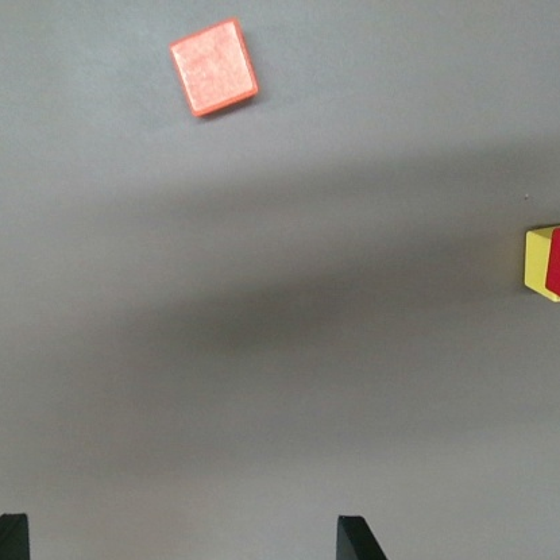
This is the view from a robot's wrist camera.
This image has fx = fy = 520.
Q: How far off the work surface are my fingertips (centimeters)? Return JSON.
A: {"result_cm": 32.1}
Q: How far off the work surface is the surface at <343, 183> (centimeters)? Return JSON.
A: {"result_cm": 0.0}
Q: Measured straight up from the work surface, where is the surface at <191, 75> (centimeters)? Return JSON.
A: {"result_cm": 4.9}
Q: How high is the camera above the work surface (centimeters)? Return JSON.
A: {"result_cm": 44.9}
